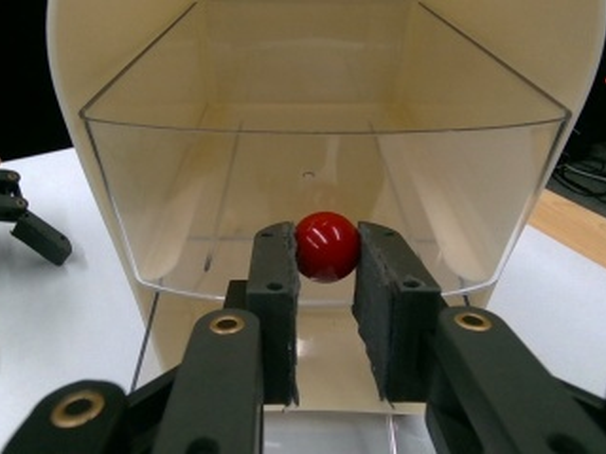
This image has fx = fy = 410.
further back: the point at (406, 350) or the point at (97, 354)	The point at (97, 354)
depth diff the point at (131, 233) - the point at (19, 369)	-98 mm
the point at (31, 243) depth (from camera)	282 mm
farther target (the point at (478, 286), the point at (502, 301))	The point at (502, 301)
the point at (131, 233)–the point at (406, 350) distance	91 mm
